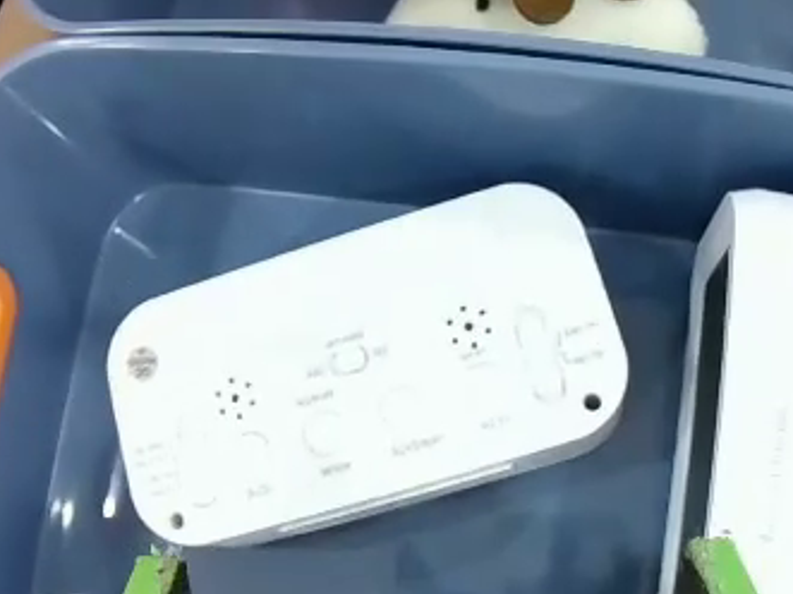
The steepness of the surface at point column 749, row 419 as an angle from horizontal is 2°.
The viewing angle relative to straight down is 18°.
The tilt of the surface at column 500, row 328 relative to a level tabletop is 1°.
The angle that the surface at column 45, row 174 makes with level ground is 84°.
